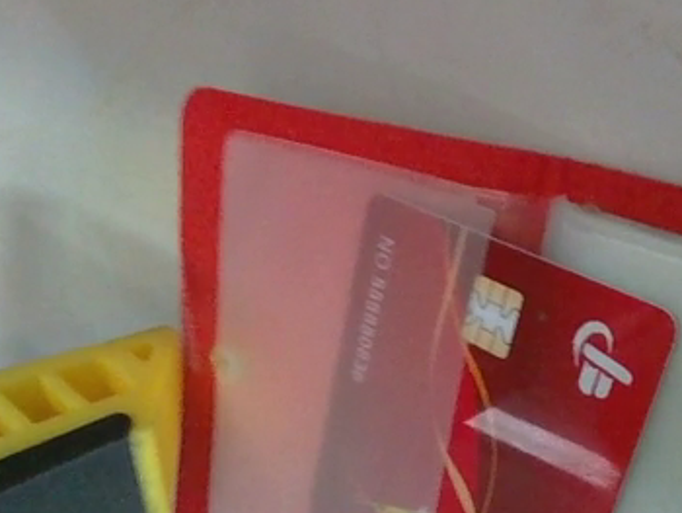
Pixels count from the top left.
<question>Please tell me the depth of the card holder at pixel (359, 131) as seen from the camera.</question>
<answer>About 0.141 metres</answer>
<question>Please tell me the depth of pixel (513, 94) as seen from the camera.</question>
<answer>About 0.120 metres</answer>
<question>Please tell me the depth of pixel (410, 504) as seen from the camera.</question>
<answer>About 0.142 metres</answer>
